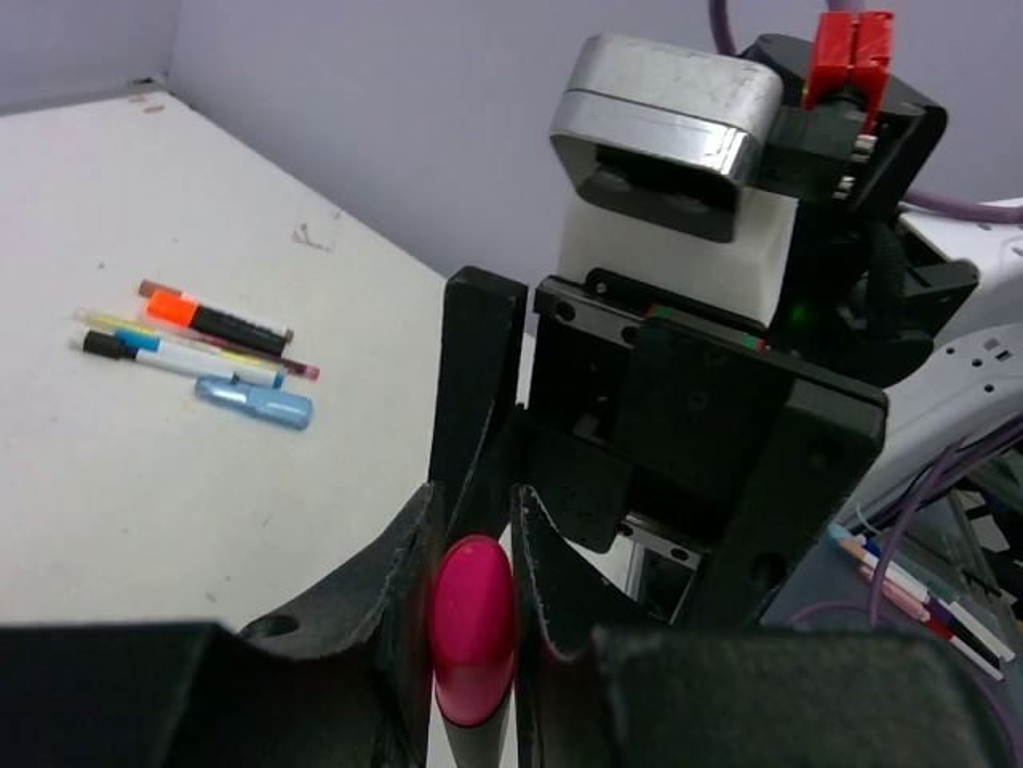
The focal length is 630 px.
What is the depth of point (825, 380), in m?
0.141
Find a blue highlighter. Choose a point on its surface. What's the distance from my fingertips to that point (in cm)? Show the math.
Where the fingertips would meet: at (486, 492), depth ≈ 14.8 cm
Blue highlighter: at (258, 400), depth ≈ 46.8 cm
Forward = object depth - fingertip depth = 46.8 - 14.8 = 32.0 cm
Right of the fingertips ≈ -19.0 cm
Down from the fingertips ≈ -1.5 cm
Distance = √(forward² + right² + down²) = √(32.0² + (-19.0)² + (-1.5)²) = 37.2 cm
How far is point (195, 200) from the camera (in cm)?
61.1
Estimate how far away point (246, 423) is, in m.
0.463
